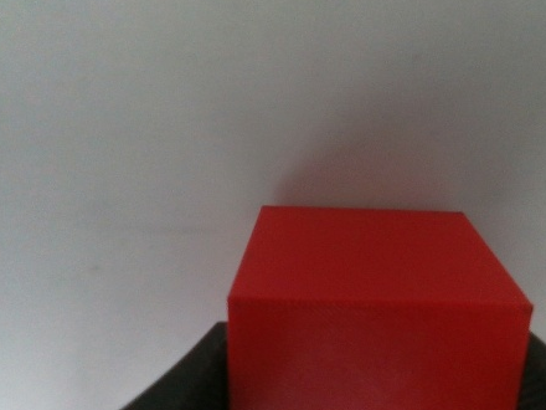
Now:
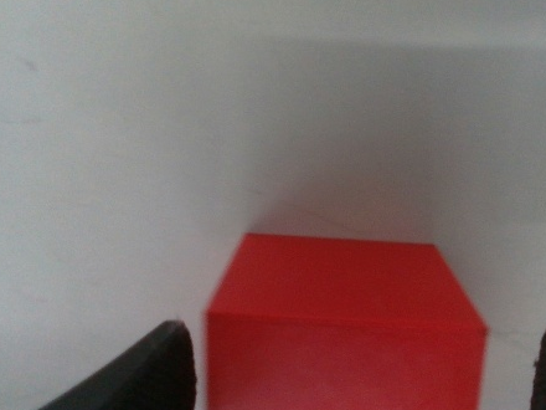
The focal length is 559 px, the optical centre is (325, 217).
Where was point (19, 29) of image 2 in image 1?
out of view
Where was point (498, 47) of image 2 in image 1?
out of view
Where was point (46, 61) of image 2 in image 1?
out of view
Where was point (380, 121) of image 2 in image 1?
out of view
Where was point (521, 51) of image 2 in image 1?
out of view
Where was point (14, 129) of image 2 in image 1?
out of view
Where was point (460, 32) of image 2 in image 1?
out of view
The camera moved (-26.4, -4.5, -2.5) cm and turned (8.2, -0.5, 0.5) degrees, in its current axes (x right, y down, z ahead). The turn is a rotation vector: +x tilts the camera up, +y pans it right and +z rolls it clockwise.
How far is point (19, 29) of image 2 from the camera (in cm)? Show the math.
Match in image 1: out of view, so can't triangulate
Depth by eye ≈ 13.1 cm
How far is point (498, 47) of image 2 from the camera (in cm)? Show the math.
Match in image 1: out of view, so can't triangulate
Depth by eye ≈ 13.6 cm
